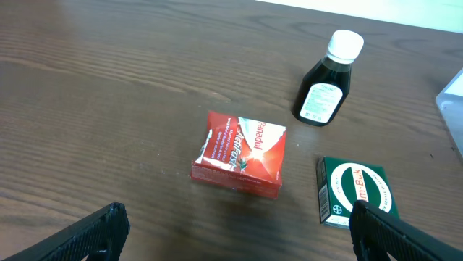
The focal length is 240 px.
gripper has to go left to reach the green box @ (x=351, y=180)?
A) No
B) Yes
A
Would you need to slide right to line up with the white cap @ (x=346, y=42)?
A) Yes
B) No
A
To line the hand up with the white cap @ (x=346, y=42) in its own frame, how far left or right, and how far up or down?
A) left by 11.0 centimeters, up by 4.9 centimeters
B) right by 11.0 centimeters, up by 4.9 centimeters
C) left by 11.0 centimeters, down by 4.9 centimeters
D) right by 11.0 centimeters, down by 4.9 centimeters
B
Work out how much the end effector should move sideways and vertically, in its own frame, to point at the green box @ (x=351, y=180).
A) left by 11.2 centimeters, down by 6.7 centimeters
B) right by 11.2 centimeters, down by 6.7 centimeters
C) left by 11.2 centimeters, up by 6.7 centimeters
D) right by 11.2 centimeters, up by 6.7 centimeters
B
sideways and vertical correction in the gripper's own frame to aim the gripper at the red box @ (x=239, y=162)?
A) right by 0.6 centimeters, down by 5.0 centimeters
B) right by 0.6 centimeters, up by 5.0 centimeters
A
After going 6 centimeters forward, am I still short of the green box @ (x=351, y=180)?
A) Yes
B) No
A
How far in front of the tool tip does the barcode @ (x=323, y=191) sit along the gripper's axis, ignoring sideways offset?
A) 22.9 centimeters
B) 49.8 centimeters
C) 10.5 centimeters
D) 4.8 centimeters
C
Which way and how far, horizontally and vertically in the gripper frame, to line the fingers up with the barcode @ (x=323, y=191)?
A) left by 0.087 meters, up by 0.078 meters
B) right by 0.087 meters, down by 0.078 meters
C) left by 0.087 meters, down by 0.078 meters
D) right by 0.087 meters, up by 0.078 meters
B
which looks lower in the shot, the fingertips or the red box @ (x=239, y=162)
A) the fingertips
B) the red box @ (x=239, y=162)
A
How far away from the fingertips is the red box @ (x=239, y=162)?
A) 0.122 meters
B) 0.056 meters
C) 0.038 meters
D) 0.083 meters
A
